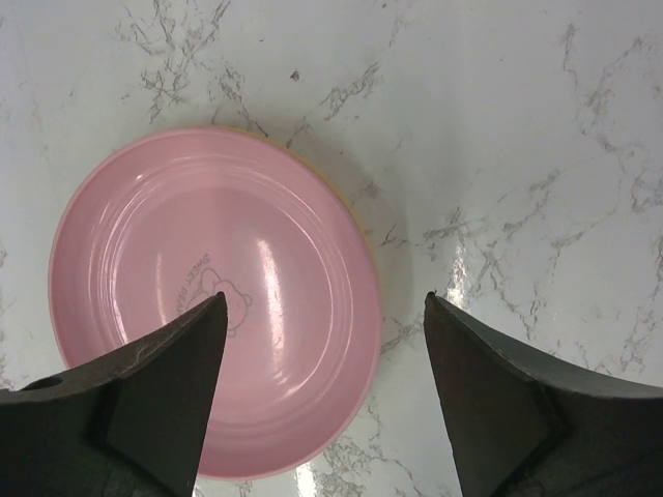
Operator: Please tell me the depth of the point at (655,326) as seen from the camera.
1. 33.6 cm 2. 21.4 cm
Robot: 2. 21.4 cm
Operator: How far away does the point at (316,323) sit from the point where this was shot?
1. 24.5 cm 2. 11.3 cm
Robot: 1. 24.5 cm
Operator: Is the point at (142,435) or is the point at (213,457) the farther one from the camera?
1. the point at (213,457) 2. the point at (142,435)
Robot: 1. the point at (213,457)
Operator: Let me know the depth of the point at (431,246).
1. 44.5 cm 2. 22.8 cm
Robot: 2. 22.8 cm
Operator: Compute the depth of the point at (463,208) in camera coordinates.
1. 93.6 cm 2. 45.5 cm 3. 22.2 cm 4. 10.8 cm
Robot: 3. 22.2 cm
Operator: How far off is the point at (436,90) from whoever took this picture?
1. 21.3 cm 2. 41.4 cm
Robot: 1. 21.3 cm
